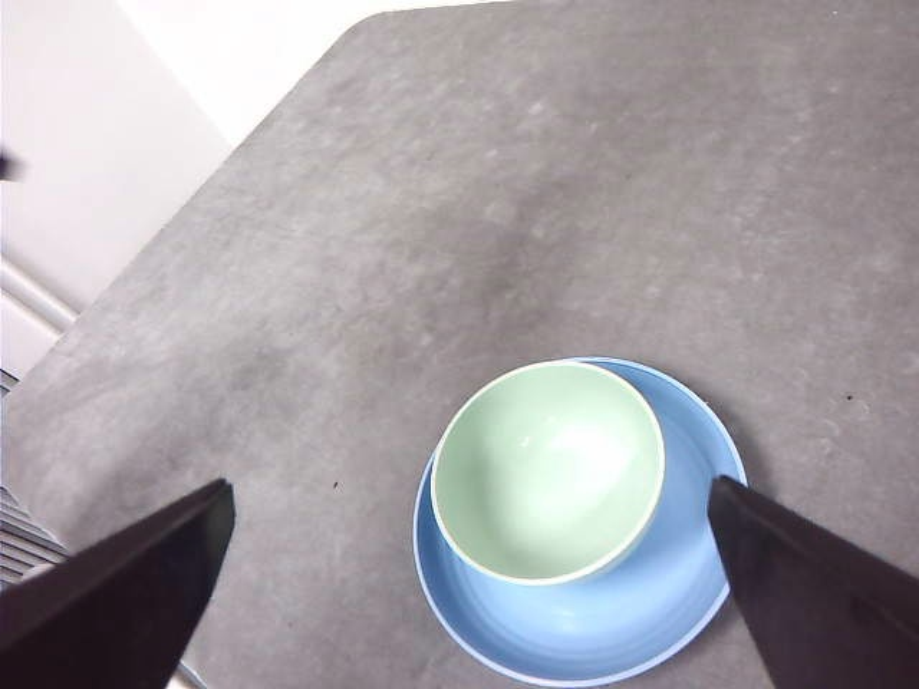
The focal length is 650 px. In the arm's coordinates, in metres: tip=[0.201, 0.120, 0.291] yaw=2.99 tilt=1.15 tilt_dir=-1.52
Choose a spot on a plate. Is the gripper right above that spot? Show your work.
Plate: at (598, 630)
Spot straight below the gripper: below the image
Offset right in the image ≈ -0.042 m
Offset up in the image ≈ 0.060 m
Image right, in the arm's axes = (cos(yaw), sin(yaw)) = (cos(2.99), sin(2.99)) = (-0.989, 0.151)
Image up, in the arm's axes = (-sin(yaw), cos(yaw)) = (-0.151, -0.989)
Move = offset right · image right + offset up · image up = -0.042 · (-0.989, 0.151) + 0.060 · (-0.151, -0.989) = (0.032, -0.066) m
New position = tip + move = (0.201, 0.120) + (0.032, -0.066) = (0.233, 0.054) m
Length of the move = √(0.032² + (-0.066)²) = 0.073 m
Lined up (within 0.02 m)? 0.073 ≥ 0.02, so no
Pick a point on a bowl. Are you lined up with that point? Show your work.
Bowl: at (547, 472)
Spot straight below the gripper: below the image
Offset right in the image ≈ -0.058 m
Offset up in the image ≈ 0.157 m
Image right, in the arm's axes = (cos(yaw), sin(yaw)) = (cos(2.99), sin(2.99)) = (-0.989, 0.151)
Image up, in the arm's axes = (-sin(yaw), cos(yaw)) = (-0.151, -0.989)
Move = offset right · image right + offset up · image up = -0.058 · (-0.989, 0.151) + 0.157 · (-0.151, -0.989) = (0.034, -0.164) m
New position = tip + move = (0.201, 0.120) + (0.034, -0.164) = (0.235, -0.044) m
Length of the move = √(0.034² + (-0.164)²) = 0.167 m
Lined up (within 0.02 m)? 0.167 ≥ 0.02, so no
